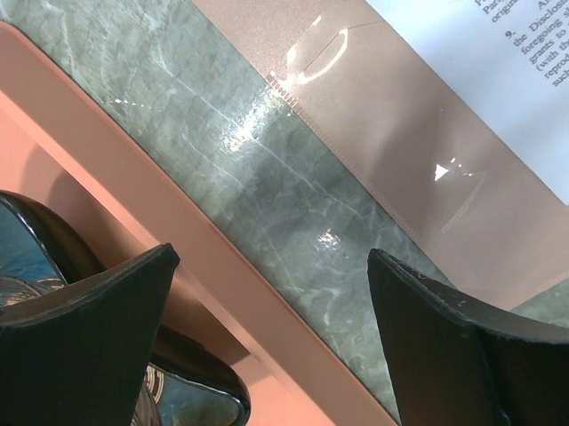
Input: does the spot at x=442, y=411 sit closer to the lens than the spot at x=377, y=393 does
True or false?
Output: True
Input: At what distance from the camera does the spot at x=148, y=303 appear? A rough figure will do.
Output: 12 centimeters
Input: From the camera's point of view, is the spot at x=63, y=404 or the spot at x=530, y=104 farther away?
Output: The spot at x=530, y=104
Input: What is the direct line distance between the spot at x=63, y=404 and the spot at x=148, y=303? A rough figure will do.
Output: 5 centimeters
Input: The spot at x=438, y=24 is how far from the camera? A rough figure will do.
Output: 13 centimeters
